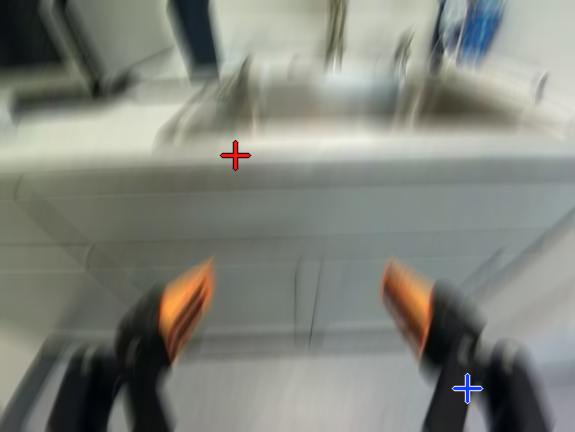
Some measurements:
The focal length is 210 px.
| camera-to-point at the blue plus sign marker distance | 8.9 centimeters. |
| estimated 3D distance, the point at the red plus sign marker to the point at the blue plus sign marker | 29.8 centimeters. |
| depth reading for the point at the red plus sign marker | 28.7 centimeters. |
